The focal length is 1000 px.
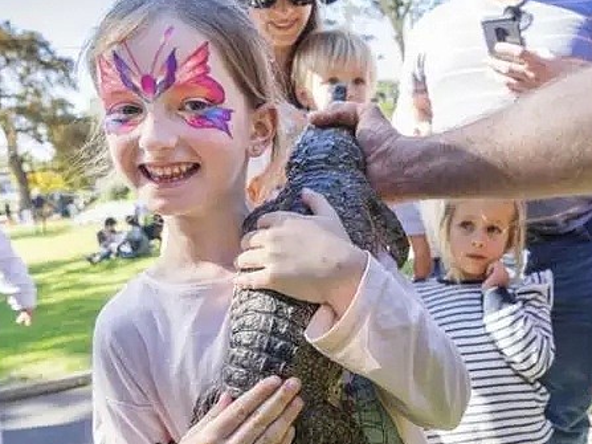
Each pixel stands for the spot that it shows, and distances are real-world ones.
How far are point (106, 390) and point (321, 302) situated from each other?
1.26 feet

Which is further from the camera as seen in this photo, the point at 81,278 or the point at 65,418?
the point at 81,278

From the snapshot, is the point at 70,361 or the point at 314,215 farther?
the point at 70,361

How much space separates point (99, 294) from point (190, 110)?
8162mm

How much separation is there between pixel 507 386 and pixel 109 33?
62.0 inches

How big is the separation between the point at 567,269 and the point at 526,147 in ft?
4.67

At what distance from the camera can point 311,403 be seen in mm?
1286

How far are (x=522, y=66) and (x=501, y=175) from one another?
119cm

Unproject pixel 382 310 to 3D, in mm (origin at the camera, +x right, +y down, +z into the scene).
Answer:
(112, 116, 1303)

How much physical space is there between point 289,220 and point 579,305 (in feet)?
5.54

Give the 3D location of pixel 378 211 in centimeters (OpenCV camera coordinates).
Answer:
(13, -2, 153)

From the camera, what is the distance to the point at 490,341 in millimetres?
2688

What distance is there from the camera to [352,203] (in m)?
1.45

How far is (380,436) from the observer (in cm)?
137

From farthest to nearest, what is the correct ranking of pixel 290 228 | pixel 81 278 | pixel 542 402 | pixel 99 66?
1. pixel 81 278
2. pixel 542 402
3. pixel 99 66
4. pixel 290 228

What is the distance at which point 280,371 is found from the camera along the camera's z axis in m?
1.25

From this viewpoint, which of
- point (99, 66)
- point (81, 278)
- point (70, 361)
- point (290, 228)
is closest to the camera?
point (290, 228)

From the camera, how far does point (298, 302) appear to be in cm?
129

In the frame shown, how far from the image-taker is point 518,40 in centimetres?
271

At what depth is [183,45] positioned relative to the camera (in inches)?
60.3

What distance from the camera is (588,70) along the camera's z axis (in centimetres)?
141

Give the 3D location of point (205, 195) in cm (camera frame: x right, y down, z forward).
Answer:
(-14, -4, 152)

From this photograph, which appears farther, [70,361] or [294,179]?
[70,361]
